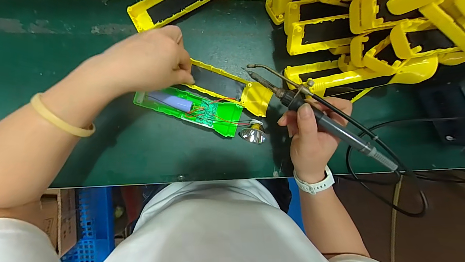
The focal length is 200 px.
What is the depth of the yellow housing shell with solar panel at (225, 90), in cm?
31.7
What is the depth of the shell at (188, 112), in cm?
31.1
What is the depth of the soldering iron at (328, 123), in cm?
24.7
